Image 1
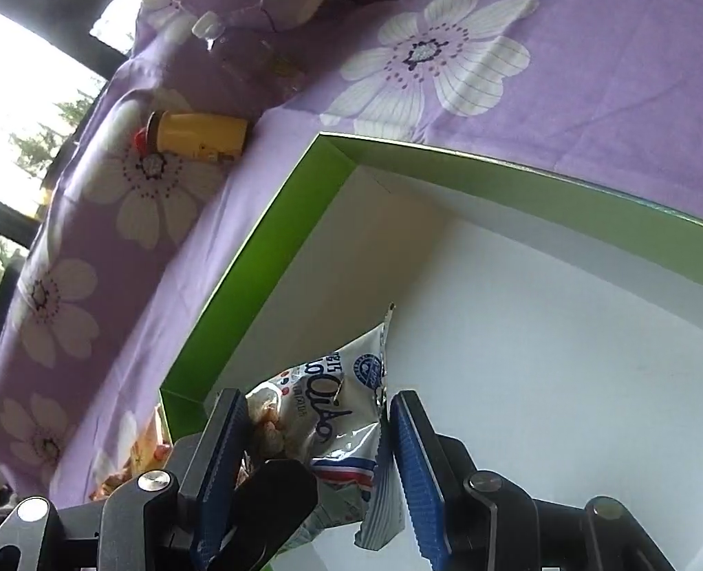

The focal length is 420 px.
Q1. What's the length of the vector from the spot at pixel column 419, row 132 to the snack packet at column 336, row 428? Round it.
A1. 25 centimeters.

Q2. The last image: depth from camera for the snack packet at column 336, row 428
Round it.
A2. 11 centimeters.

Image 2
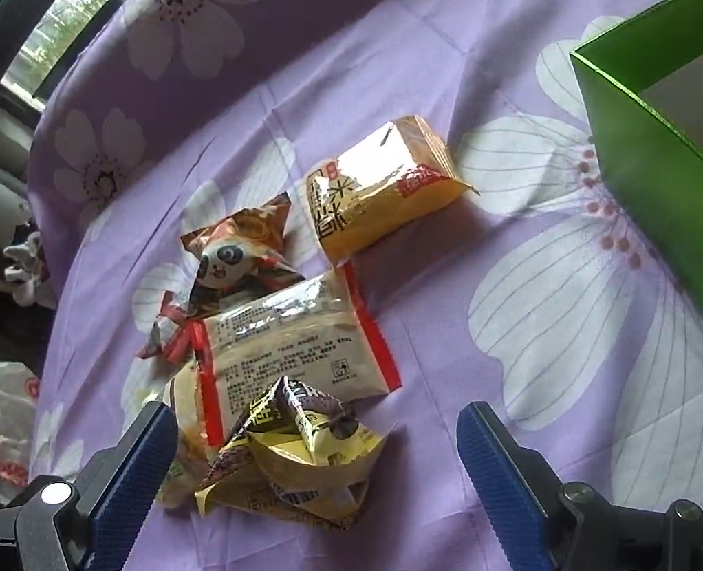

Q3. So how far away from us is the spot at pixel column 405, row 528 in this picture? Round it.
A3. 15 centimeters.

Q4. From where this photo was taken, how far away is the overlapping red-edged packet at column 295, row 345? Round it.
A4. 20 centimeters.

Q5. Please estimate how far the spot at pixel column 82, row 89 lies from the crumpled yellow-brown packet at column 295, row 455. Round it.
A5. 62 centimeters.

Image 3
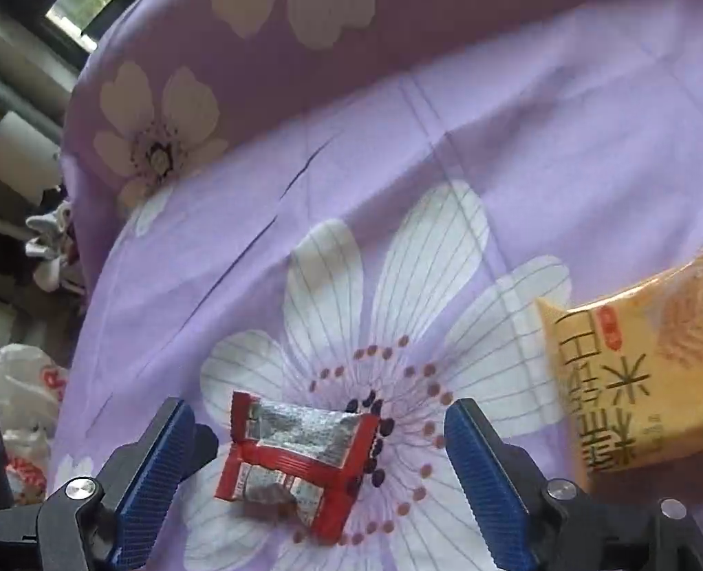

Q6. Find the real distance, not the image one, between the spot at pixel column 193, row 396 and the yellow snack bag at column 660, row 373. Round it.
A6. 26 centimeters.

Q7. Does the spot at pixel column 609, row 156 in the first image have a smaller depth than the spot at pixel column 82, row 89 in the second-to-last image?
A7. Yes.

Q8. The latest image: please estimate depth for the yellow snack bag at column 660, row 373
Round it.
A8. 11 centimeters.

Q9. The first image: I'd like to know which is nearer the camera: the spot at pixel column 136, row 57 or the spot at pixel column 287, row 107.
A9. The spot at pixel column 287, row 107.

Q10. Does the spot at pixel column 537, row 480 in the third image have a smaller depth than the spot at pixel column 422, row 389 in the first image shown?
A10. Yes.

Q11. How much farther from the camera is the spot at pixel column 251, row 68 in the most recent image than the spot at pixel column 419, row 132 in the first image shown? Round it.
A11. 8 centimeters.

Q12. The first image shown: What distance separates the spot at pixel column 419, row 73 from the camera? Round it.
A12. 34 centimeters.

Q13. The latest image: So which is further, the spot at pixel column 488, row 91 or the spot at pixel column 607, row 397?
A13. The spot at pixel column 488, row 91.

